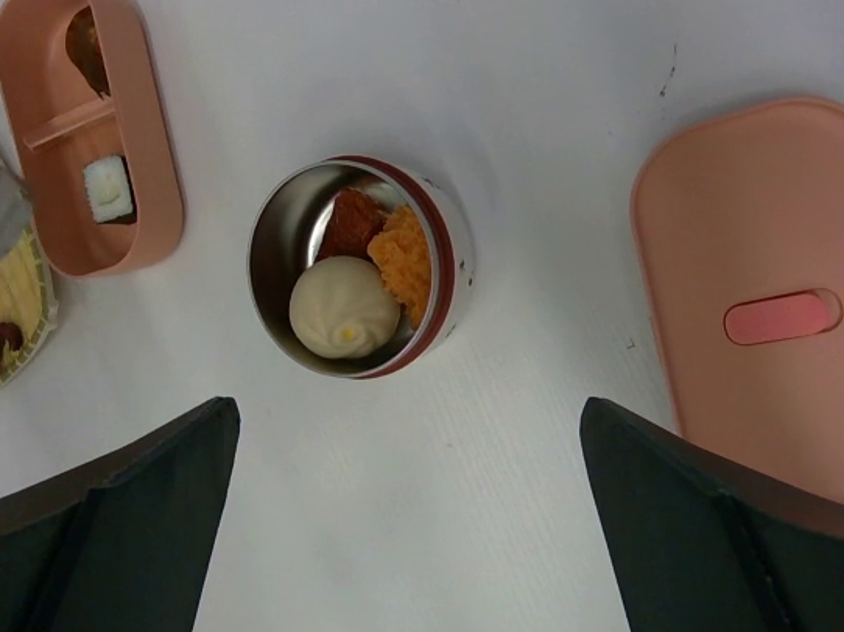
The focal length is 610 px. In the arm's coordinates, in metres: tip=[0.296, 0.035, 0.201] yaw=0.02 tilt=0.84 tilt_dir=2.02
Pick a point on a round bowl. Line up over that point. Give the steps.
Round bowl: pixel (288, 231)
Where the gripper would land: (566, 327)
Error right in the image ≈ -0.143 m
Error up in the image ≈ 0.052 m
Image right, in the arm's axes = (cos(yaw), sin(yaw)) = (cos(0.02), sin(0.02)) = (1.000, 0.020)
Image up, in the arm's axes = (-sin(yaw), cos(yaw)) = (-0.020, 1.000)
Move = error right · image right + error up · image up = -0.143 · (1.000, 0.020) + 0.052 · (-0.020, 1.000) = (-0.144, 0.049) m
Goal = tip + move = (0.296, 0.035) + (-0.144, 0.049) = (0.152, 0.084) m
Length of the move = √((-0.144)² + 0.049²) = 0.152 m
Lined up already (within 0.02 m)? 0.152 ≥ 0.02, so no
